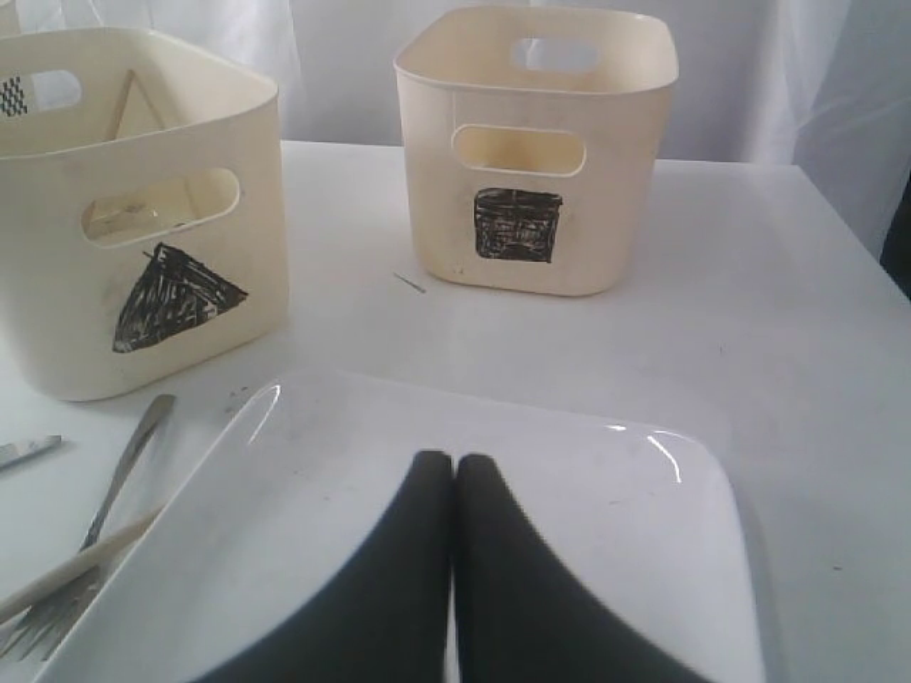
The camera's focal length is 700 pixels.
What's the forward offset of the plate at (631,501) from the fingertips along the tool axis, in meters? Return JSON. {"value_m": 0.201}
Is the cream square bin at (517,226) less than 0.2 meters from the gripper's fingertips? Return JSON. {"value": false}
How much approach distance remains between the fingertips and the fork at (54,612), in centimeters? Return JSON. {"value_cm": 14.4}
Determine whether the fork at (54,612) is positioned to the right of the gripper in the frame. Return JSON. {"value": false}
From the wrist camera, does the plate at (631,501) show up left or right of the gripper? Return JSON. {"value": "right"}
